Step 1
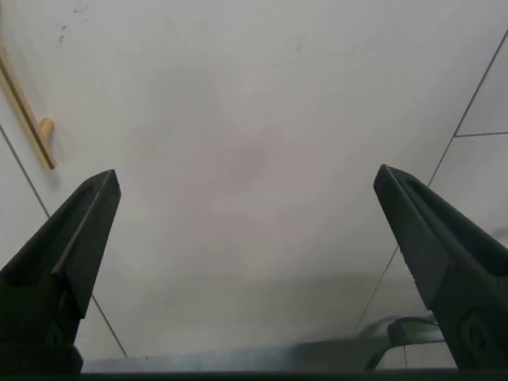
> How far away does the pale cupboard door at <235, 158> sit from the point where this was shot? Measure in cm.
29.9 cm
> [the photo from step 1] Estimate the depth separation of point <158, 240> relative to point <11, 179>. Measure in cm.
8.8 cm
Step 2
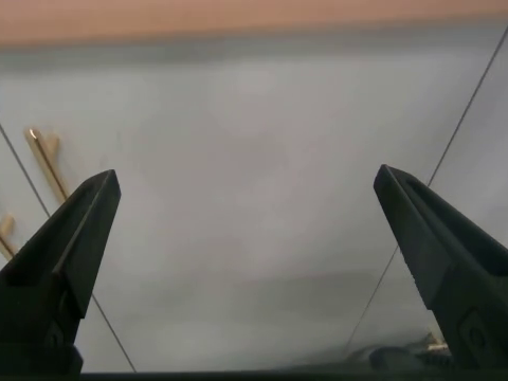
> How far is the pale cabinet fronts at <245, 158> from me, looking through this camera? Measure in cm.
30.2 cm
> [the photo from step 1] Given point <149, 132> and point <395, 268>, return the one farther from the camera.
point <395, 268>
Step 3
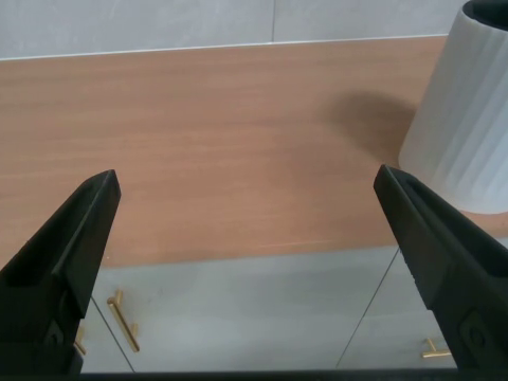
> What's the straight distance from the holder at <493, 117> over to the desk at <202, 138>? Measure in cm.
36.3 cm
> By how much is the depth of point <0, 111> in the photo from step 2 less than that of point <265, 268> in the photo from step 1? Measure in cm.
20.4 cm
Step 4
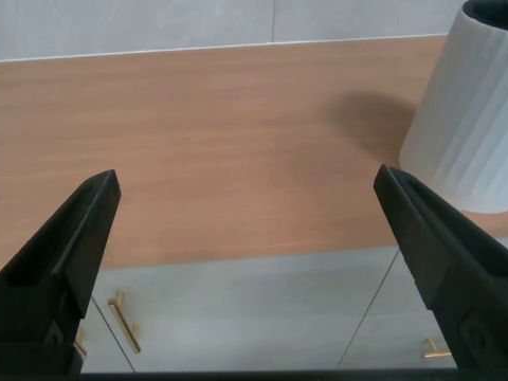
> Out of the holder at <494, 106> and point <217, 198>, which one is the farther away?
point <217, 198>
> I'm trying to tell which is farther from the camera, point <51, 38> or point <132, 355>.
point <51, 38>
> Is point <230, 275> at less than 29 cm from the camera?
no
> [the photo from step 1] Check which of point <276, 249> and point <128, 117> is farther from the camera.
point <276, 249>
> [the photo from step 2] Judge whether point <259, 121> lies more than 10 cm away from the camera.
yes
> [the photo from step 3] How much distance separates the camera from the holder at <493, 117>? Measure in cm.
36.2 cm
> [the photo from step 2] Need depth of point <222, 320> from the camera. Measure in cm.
53.0 cm
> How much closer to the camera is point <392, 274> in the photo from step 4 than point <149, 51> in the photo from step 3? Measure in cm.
30.0 cm
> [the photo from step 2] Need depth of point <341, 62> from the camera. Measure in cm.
25.2 cm
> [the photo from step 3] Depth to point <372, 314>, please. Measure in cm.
59.2 cm
